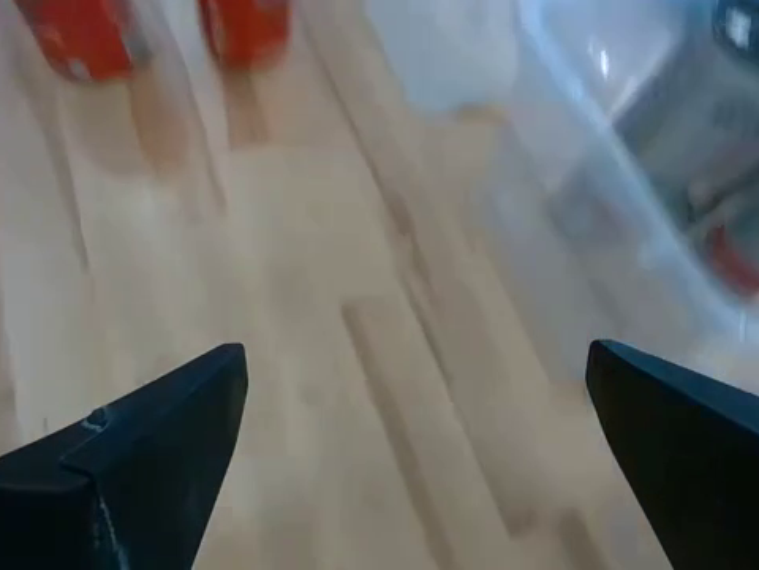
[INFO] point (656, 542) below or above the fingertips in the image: below
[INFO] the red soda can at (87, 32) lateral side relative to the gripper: left
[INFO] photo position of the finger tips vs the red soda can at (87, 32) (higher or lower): lower
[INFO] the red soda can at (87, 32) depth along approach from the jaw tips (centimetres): 28
